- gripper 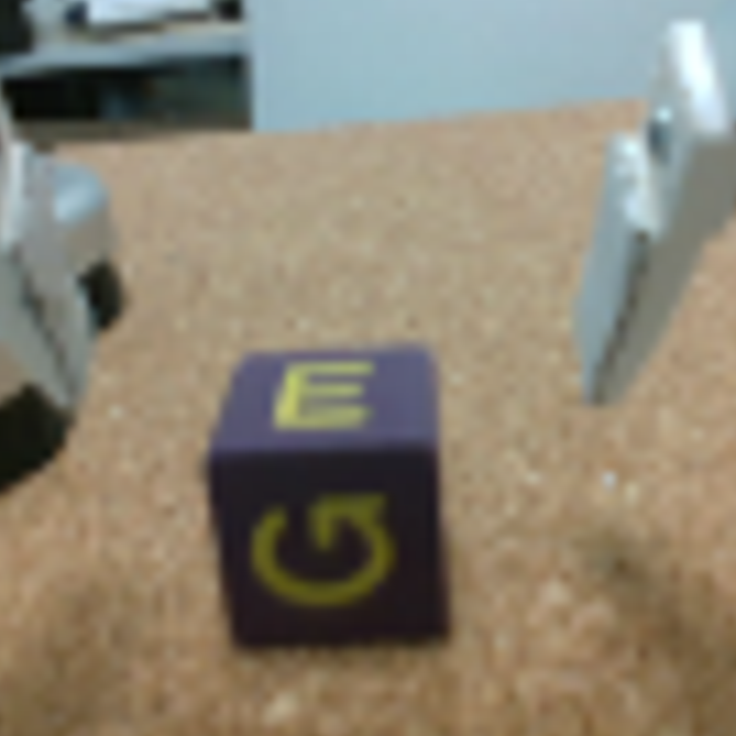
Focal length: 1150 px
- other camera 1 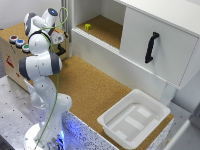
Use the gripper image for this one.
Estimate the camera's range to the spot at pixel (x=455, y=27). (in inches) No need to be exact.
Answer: 38
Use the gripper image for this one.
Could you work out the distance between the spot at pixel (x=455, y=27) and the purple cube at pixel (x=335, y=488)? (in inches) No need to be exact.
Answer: 33
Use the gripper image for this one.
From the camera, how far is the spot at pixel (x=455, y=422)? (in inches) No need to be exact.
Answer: 10
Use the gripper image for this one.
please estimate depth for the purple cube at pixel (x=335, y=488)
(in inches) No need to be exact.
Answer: 7
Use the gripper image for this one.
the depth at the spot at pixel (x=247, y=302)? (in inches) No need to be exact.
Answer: 13
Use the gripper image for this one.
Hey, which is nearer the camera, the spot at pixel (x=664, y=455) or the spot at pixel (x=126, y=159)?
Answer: spot at pixel (x=664, y=455)
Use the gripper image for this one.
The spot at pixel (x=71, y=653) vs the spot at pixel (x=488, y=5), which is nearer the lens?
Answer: spot at pixel (x=71, y=653)
